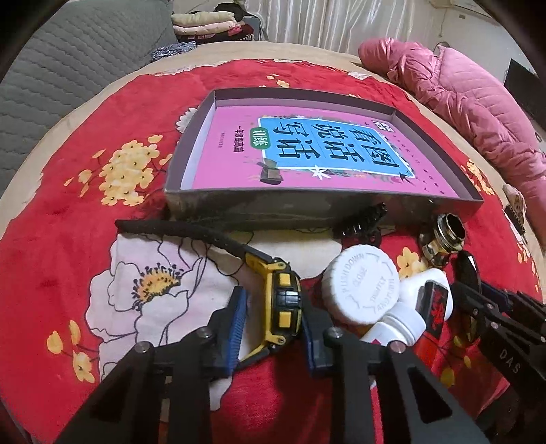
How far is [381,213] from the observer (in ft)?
0.40

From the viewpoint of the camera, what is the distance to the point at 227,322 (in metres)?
0.08

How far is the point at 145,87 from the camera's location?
32.3 centimetres

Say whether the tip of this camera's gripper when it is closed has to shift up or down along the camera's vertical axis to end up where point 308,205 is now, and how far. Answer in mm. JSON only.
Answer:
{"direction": "up", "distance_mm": 55}

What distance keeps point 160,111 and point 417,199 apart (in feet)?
1.12

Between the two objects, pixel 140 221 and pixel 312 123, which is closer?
pixel 140 221

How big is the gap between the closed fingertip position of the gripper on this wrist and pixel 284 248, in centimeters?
3.0

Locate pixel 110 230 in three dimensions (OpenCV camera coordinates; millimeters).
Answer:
(-126, -7, 128)

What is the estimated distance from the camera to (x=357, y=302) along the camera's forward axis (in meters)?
0.10

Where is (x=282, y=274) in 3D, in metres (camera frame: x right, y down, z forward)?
(0.006, 0.018, 0.103)

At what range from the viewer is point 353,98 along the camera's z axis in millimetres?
259

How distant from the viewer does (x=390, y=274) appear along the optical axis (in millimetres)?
114

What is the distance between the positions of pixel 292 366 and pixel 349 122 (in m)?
0.30

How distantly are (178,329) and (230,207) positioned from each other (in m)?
0.08

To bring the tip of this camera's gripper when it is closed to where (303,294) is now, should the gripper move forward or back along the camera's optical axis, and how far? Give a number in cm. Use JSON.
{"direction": "back", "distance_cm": 2.9}

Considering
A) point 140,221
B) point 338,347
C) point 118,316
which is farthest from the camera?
point 140,221

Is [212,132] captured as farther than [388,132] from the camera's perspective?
No

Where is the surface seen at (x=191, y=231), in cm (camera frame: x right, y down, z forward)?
(-5.1, -0.4, 12.6)

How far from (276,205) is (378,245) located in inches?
3.09

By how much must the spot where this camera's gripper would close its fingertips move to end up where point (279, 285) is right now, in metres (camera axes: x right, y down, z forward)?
(0.005, -0.012, -0.032)

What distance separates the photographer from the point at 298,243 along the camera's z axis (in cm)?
13.8

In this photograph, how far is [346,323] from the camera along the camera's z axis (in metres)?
0.11

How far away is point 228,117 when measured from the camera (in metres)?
0.23

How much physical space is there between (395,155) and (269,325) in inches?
9.72

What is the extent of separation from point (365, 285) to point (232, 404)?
99 mm

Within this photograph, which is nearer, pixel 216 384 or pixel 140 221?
pixel 216 384

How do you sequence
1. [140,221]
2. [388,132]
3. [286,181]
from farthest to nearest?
1. [388,132]
2. [286,181]
3. [140,221]
